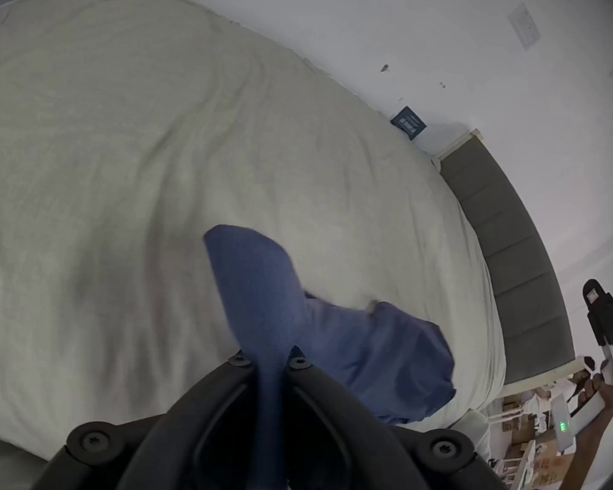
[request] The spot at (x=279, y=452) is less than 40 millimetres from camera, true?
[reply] No.
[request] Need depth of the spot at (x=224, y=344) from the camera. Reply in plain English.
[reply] The camera is separated from the spot at (x=224, y=344) by 192 millimetres.
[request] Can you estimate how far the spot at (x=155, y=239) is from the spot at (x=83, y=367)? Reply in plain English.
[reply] The spot at (x=83, y=367) and the spot at (x=155, y=239) sit about 130 millimetres from each other.
